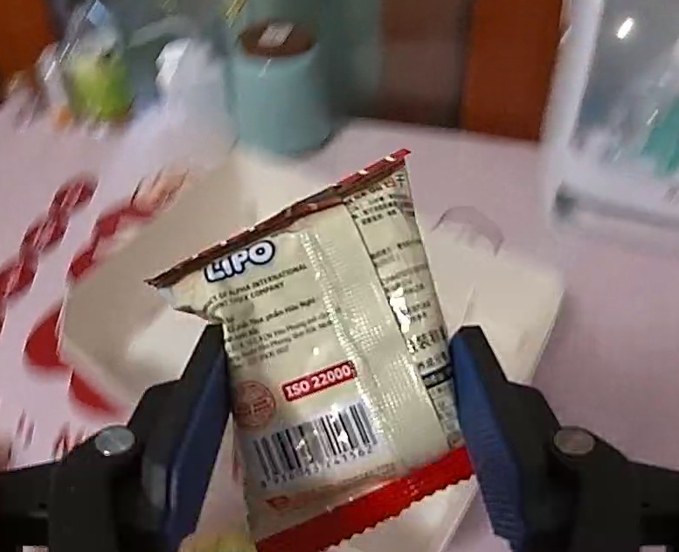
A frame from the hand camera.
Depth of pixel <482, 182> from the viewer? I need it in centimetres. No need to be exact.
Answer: That's 57 centimetres.
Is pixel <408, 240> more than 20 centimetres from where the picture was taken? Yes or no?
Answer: No
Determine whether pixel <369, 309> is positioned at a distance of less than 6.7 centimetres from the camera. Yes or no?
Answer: No
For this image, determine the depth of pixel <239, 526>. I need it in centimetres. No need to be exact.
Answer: Close to 34 centimetres.
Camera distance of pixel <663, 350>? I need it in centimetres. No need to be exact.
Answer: 42 centimetres.
